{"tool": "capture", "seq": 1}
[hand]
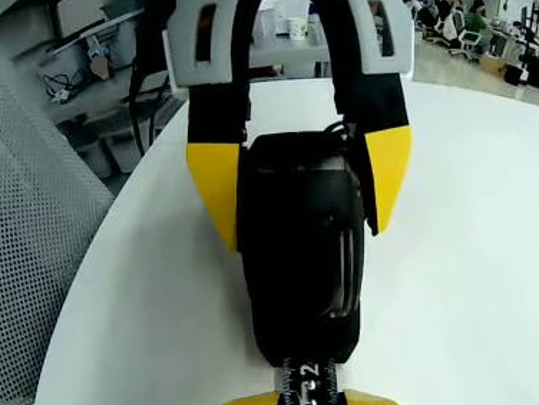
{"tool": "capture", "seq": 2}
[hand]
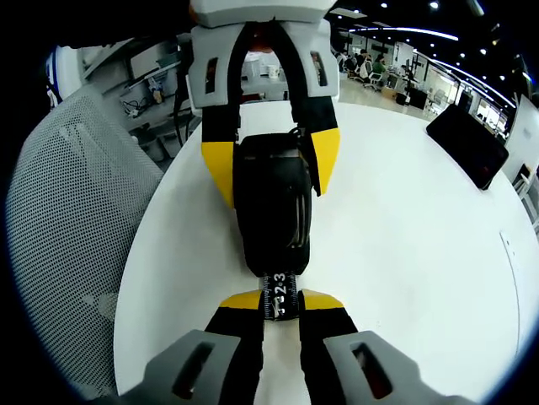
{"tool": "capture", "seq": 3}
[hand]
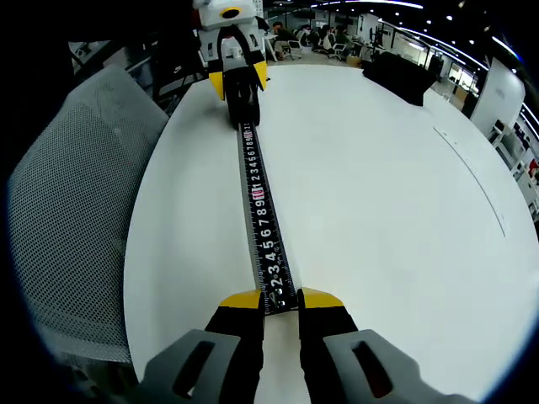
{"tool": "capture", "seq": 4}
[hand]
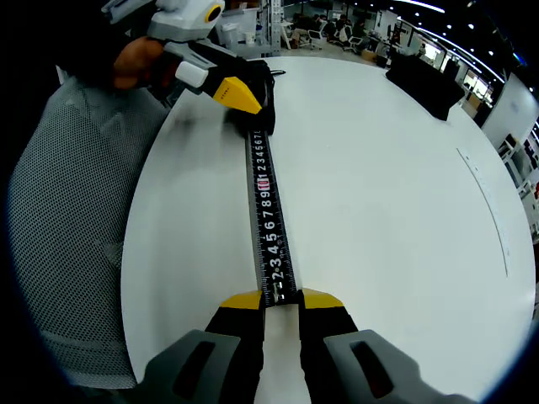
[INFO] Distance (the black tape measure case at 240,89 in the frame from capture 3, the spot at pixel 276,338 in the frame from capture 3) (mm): 275
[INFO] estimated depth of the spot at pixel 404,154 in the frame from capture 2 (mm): 246
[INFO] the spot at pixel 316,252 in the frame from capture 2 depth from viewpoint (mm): 146
